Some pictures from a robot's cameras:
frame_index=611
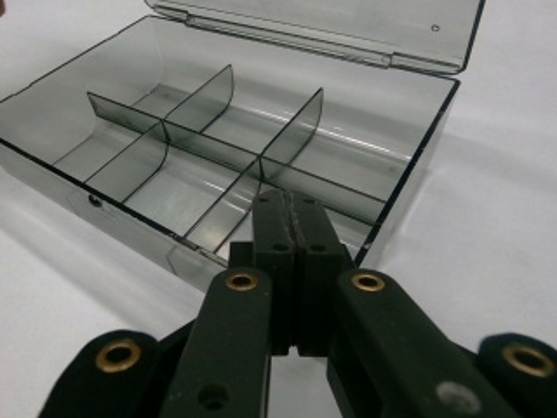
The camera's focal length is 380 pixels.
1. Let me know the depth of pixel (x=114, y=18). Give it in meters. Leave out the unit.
0.342
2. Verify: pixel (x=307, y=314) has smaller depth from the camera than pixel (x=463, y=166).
Yep.
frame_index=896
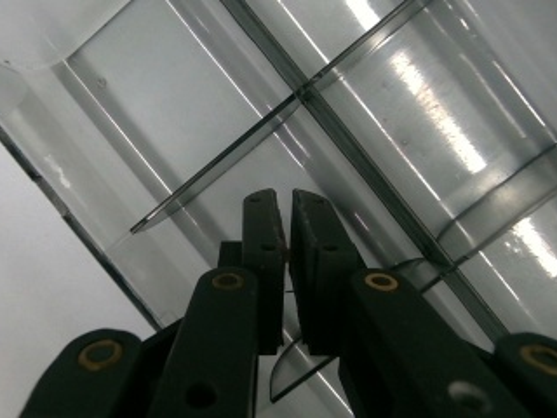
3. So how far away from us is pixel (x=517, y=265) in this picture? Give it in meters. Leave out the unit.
0.125
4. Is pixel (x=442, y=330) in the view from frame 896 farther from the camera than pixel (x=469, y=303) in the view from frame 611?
Nope.
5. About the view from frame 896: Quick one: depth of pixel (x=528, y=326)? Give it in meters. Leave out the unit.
0.127
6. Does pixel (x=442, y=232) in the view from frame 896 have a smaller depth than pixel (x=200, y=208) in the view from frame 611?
Yep.
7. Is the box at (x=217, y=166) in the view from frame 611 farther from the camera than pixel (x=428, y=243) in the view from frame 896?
Yep.
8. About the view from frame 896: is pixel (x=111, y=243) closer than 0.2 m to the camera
Yep.
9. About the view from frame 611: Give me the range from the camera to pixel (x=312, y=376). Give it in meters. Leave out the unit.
0.128
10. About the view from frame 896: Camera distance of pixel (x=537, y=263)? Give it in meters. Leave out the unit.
0.125
